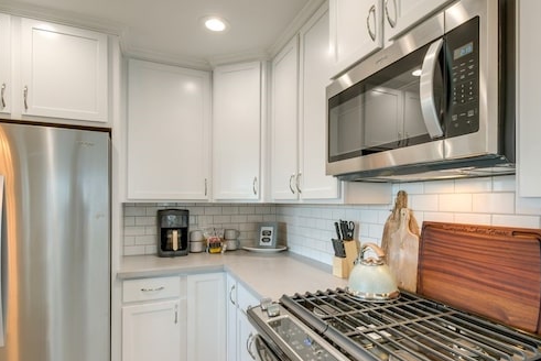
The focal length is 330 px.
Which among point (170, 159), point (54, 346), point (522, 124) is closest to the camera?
point (522, 124)

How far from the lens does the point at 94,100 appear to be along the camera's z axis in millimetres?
2094

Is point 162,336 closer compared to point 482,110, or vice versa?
point 482,110

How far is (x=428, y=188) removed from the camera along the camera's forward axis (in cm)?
140

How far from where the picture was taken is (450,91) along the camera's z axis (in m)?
0.85

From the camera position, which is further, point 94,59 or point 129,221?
point 129,221

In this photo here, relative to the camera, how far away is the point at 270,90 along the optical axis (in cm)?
245

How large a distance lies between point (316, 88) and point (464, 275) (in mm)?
1155

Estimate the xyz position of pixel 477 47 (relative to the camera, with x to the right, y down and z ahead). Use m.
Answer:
(0.51, -0.33, 0.79)

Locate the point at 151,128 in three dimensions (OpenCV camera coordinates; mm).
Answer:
(-862, -375, 2486)

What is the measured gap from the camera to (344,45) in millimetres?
1391

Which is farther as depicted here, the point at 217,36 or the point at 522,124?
the point at 217,36

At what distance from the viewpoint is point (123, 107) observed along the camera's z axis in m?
2.43

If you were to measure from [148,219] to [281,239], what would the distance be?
3.71ft

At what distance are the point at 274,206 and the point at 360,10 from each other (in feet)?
6.66

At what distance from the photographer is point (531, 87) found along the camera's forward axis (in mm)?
716

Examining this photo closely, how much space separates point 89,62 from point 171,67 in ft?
1.96

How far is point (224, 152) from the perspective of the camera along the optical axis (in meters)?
2.56

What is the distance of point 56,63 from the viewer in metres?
2.03

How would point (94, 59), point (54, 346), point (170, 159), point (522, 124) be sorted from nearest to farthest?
1. point (522, 124)
2. point (54, 346)
3. point (94, 59)
4. point (170, 159)

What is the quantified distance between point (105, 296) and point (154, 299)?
0.31m

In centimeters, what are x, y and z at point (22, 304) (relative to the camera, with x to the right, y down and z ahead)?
(-127, 64, 174)

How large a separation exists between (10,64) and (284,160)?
5.31 ft
